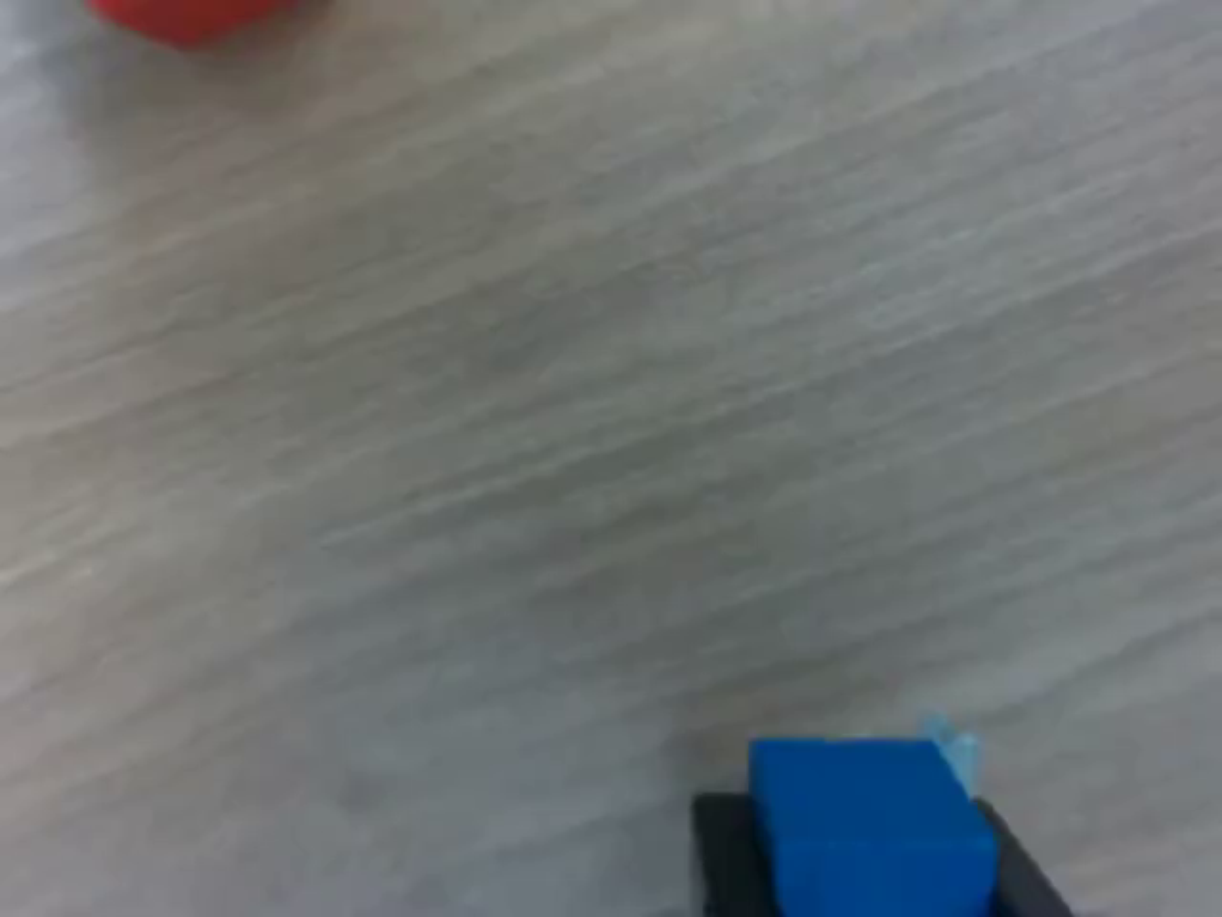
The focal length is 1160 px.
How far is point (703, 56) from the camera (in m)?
0.15
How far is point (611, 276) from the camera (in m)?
0.16
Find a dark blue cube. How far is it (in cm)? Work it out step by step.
Pixel: (871, 830)
Opposite edges: (760, 828), (990, 828)
Apparent span = 990 − 760 = 230 px
Real span ≈ 2.7 cm
Depth = focal length × real span / apparent span = 1160 × 2.7 / 230 = 13.6 cm
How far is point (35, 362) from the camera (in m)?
0.16
